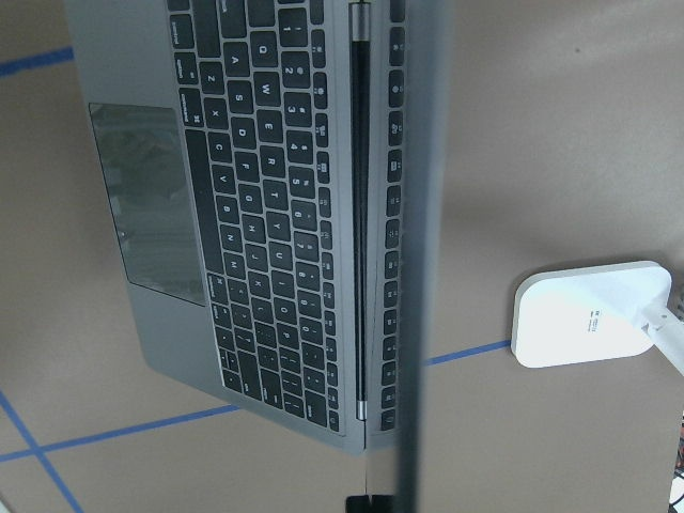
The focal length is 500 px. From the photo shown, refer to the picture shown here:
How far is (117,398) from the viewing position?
1.839 ft

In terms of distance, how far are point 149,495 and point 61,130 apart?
0.461 meters

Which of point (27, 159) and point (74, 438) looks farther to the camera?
point (74, 438)

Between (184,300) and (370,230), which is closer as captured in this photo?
(370,230)

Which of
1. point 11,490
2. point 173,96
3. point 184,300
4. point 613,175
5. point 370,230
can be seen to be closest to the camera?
point 370,230

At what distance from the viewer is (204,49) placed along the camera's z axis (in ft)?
0.849

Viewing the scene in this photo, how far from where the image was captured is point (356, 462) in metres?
0.638

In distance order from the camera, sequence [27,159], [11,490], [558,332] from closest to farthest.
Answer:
[27,159] → [558,332] → [11,490]

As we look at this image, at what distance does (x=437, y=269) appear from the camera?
52.1 centimetres

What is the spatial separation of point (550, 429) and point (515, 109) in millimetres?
423

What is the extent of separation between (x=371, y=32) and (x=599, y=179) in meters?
0.366

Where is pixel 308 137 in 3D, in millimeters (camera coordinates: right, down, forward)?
(-17, -61, 249)

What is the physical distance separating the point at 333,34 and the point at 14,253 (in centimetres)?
41.1

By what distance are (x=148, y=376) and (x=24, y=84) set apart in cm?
31.4

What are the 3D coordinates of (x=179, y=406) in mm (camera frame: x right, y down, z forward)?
(-189, 171, 574)

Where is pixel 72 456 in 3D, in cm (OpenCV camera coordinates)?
(-32.4, 23.8, 59.3)

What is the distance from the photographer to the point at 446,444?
0.640m

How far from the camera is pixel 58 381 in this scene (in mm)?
543

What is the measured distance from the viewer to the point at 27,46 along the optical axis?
39.7cm

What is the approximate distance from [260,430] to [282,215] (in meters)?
0.406

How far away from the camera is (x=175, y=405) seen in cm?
57.3

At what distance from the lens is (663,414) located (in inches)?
25.74

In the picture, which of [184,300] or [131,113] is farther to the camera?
[184,300]
